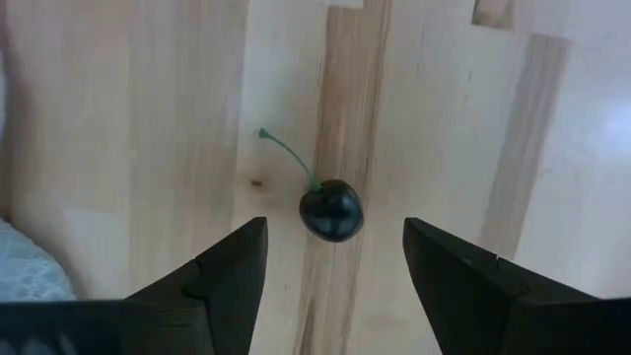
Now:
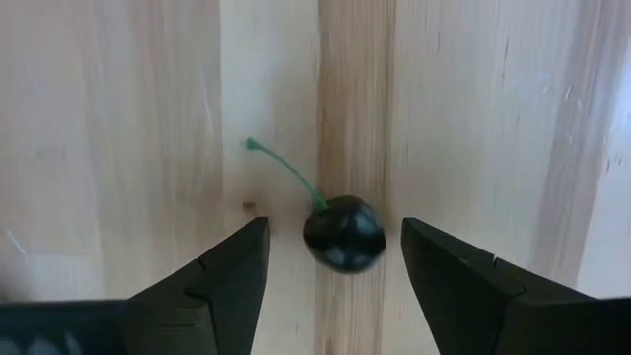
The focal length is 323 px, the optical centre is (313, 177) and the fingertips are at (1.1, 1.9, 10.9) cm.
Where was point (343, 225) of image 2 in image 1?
[331, 202]
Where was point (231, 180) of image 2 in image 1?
[243, 162]
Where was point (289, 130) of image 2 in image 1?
[294, 122]
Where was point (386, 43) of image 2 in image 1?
[377, 62]
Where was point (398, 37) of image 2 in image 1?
[387, 59]
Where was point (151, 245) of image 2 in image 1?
[172, 211]
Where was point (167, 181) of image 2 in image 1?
[190, 160]
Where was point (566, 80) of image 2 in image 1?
[514, 105]
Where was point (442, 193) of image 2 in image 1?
[412, 180]
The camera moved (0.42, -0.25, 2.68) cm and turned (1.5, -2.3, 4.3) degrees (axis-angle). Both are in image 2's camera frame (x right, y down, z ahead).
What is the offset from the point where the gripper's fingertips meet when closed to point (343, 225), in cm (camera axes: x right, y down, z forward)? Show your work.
Same point in image 1: (331, 202)
Lens distortion: small
Without the rotation = (331, 202) rotated by (-1.5, 2.3, -4.3) degrees = (346, 209)
Shift in y = 209 - 225 = -16 px
Pixels from centre = 209 - 177 = 32 px
Depth = (focal length · move down - pixels from centre · move ahead) / shift = (323 · (-0.25) - 32 · 2.68) / (-16) = (-80.75 - 85.76) / (-16) = -166.51 / (-16) = 10.4 cm
Right of the camera = (x - centre x) · depth / focal length = (343 - 313) · 10.4 / 323 = 1.0 cm
Down from the camera = (y - centre y) · depth / focal length = (225 - 177) · 10.4 / 323 = 1.5 cm
Offset = (right, down, depth) - fingertips = (1.0, 1.5, 10.4) - (1.1, 1.9, 10.9) = (-0.1, -0.4, -0.5) cm
Would the fingertips close on that exact spot? yes
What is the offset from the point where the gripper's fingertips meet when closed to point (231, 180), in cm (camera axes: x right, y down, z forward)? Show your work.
Same point in image 1: (243, 162)
Lens distortion: small
Without the rotation = (243, 162) rotated by (-1.5, 2.3, -4.3) degrees = (256, 175)
Shift in x = 256 - 231 = 25 px
Pixels from centre = 256 - 313 = -57 px
Depth = (focal length · move right - pixels from centre · move ahead) / shift = (323 · 0.42 - (-57) · 2.68) / 25 = (135.66 - (-152.76)) / 25 = 288.42 / 25 = 11.5 cm
Right of the camera = (x - centre x) · depth / focal length = (231 - 313) · 11.5 / 323 = -2.9 cm
Down from the camera = (y - centre y) · depth / focal length = (180 - 177) · 11.5 / 323 = 0.1 cm
Offset = (right, down, depth) - fingertips = (-2.9, 0.1, 11.5) - (1.1, 1.9, 10.9) = (-4.0, -1.8, 0.6) cm
Would the fingertips close on that exact spot? maybe
